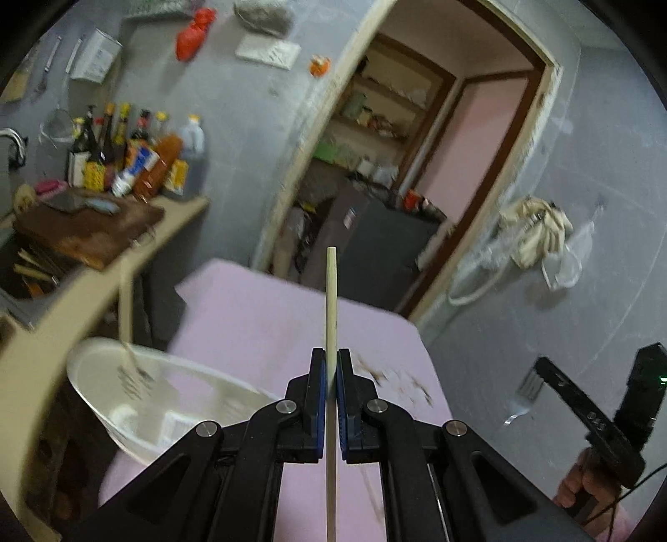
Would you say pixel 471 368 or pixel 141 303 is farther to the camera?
pixel 471 368

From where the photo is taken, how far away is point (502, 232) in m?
0.759

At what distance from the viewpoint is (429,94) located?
152.3 centimetres

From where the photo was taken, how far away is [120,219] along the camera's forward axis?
39.7 cm

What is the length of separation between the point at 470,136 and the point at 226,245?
60.57 inches

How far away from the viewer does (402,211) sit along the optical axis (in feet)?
4.009

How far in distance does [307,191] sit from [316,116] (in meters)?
1.332

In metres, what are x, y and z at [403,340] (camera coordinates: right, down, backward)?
(0.164, 0.109, -0.548)

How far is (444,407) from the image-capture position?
0.428m

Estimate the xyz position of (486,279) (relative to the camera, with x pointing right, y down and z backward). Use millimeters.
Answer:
(617, -46, -877)

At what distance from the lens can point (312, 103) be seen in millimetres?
591

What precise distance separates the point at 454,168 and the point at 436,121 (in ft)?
1.974

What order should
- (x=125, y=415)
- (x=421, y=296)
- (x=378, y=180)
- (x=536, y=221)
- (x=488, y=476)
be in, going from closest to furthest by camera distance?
(x=488, y=476)
(x=125, y=415)
(x=536, y=221)
(x=421, y=296)
(x=378, y=180)

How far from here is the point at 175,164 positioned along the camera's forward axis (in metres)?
0.552

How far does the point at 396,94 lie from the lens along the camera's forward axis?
1528mm

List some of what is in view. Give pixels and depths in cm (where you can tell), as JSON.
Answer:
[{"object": "pink table", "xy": [267, 317], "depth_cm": 42.9}, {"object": "white utensil holder", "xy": [159, 396], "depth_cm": 19.6}, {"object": "pale wooden chopstick", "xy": [332, 292], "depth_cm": 15.2}, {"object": "fork", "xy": [136, 367], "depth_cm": 16.5}, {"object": "beige counter", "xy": [84, 288]}, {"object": "wooden cutting board", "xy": [88, 229]}]

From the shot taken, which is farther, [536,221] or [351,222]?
[351,222]

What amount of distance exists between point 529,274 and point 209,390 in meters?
0.979
